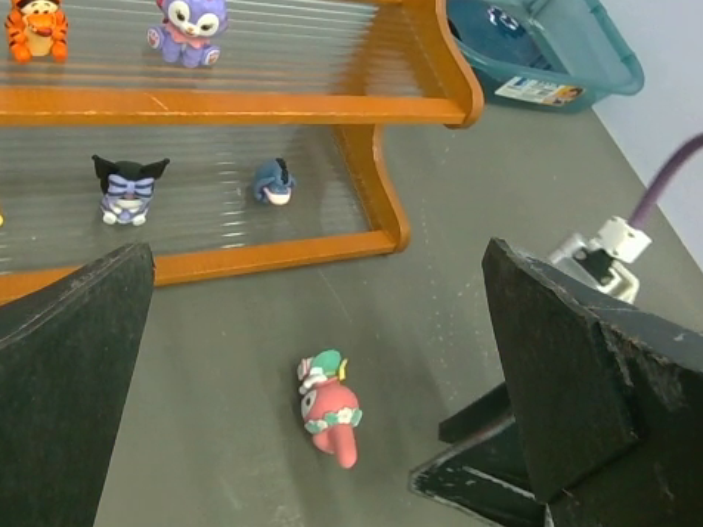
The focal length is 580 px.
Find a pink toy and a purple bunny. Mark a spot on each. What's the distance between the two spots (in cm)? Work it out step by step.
Pink toy: pixel (331, 412), depth ~ 38.8 cm
Purple bunny: pixel (194, 6), depth ~ 31.5 cm
Gap in the image plane ~ 26.3 cm
Depth gap = 38.8 - 31.5 = 7.3 cm
Straight-line distance = sqrt(gap in the image plane**2 + depth gap**2) = sqrt(26.3**2 + 7.3**2) = 27.3 cm
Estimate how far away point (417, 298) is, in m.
0.521
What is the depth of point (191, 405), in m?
0.394
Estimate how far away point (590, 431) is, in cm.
9.1
